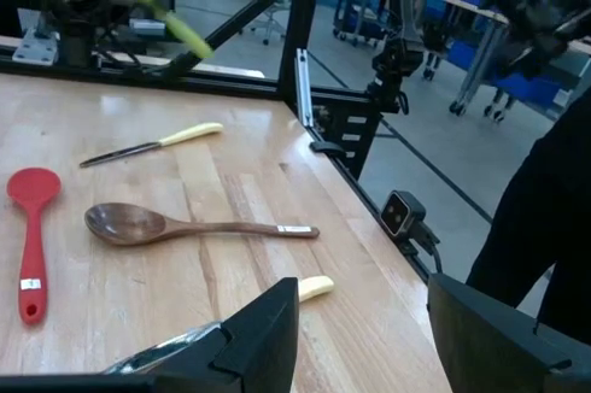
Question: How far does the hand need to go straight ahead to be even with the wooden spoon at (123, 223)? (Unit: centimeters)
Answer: 24.5

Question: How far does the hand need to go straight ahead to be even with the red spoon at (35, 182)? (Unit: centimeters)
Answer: 27.7

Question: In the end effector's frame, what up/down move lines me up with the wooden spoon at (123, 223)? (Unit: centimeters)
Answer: down: 7.2

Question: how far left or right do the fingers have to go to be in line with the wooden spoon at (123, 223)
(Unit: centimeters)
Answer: left: 19.9

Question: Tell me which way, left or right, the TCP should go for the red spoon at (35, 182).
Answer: left

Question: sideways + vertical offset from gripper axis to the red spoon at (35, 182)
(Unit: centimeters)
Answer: left: 29.8; down: 4.0

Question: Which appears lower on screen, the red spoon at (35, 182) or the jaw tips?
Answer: the jaw tips

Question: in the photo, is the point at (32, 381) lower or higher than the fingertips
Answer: lower

